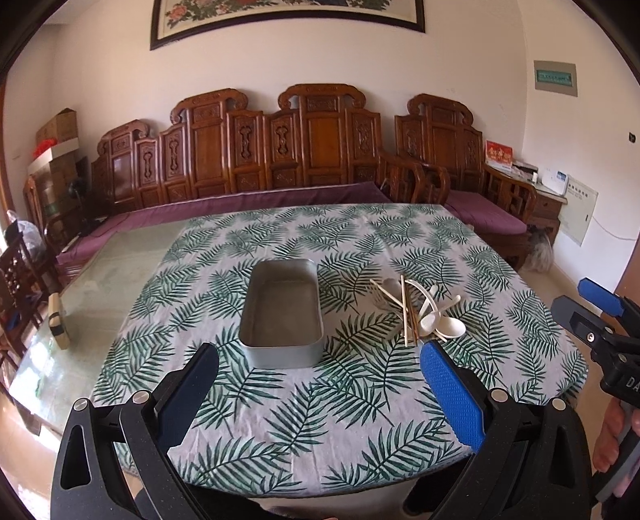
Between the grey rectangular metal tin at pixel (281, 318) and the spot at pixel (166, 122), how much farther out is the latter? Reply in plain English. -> Something like 0.80 meters.
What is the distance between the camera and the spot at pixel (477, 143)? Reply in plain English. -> It's 1.39 meters away.
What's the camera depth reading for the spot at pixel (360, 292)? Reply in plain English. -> Roughly 0.48 meters from the viewpoint.
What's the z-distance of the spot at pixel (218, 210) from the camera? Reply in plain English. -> About 1.18 meters.
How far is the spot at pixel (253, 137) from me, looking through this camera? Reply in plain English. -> I'd estimate 1.32 meters.
